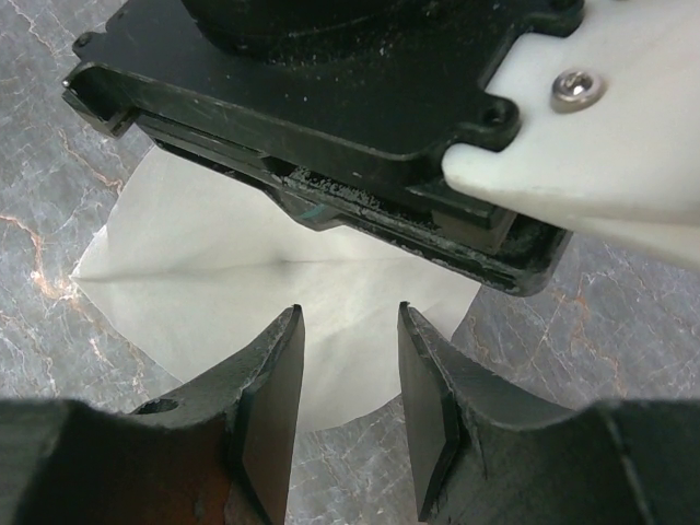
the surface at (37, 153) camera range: 33.7 cm
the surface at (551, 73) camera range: 6.2 cm
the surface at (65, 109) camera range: 34.4 cm
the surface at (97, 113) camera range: 9.7 cm
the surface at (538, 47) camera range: 6.3 cm
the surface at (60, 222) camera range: 33.0 cm
